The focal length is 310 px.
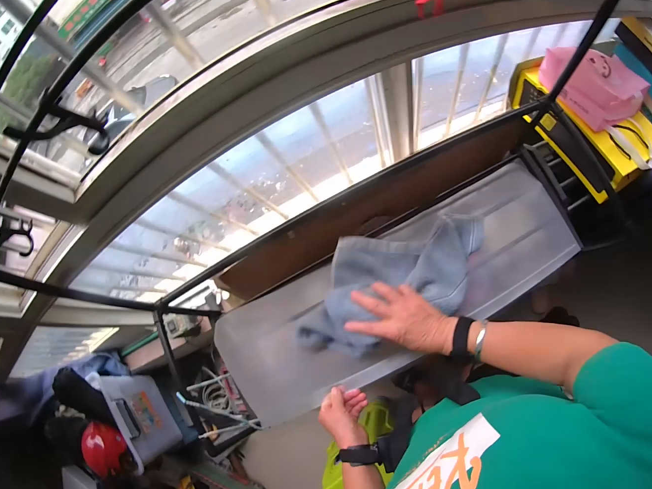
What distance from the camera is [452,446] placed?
0.21m

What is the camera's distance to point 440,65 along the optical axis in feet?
4.18

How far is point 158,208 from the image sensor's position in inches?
23.51

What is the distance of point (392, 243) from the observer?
0.54 m

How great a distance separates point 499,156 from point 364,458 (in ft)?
2.15

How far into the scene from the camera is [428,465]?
217 millimetres

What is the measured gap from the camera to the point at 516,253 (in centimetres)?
53.5

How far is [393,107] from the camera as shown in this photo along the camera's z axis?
0.52 m

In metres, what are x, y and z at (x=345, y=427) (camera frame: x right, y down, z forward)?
(0.020, 0.297, 0.434)

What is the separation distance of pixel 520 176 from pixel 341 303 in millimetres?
440

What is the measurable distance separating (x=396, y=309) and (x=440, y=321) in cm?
6.6

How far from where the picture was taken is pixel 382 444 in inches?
16.00

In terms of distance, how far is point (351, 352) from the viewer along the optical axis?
1.626 ft

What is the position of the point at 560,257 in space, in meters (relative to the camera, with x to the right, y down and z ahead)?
(0.438, 0.025, 0.451)

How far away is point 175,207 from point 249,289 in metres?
0.26

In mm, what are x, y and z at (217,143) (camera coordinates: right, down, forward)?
(-148, -130, 370)

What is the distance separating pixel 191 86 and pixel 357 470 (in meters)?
0.56
